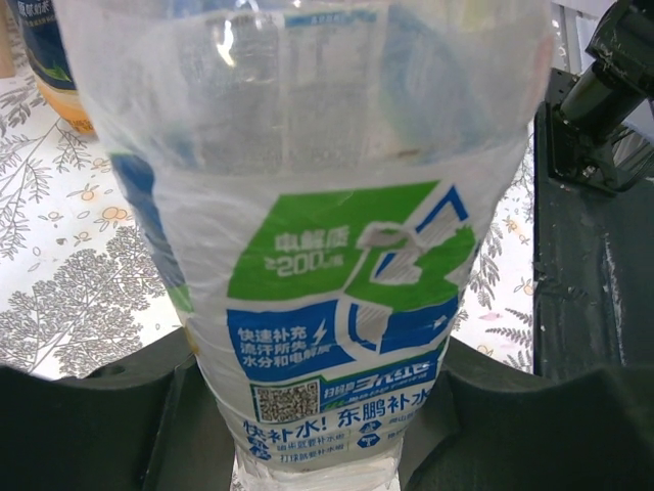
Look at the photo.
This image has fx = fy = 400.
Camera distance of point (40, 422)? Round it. 4 cm.
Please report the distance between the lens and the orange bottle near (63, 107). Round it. 29 cm.
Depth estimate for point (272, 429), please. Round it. 7 cm.
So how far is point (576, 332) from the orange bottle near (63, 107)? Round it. 42 cm.
